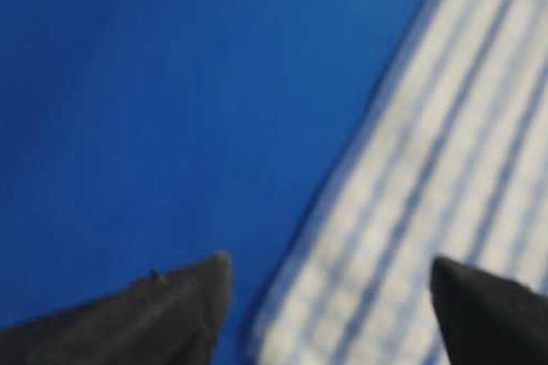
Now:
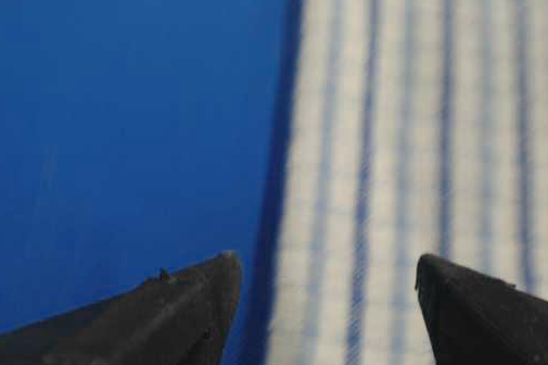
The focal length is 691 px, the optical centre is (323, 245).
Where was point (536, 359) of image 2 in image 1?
on the gripper
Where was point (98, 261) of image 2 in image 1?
hidden
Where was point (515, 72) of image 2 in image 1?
out of view
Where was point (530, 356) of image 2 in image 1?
on the gripper
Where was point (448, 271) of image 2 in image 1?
on the gripper
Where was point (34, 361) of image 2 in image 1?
on the gripper
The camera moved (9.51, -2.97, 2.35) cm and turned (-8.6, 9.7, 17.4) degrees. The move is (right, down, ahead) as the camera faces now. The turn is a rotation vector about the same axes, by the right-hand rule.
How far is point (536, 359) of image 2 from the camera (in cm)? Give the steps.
Same point in image 1: it moves with the camera, so can't triangulate
Depth ≈ 9.5 cm
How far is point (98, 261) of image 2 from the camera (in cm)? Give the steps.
Same point in image 1: hidden, so can't triangulate
Depth ≈ 21.3 cm
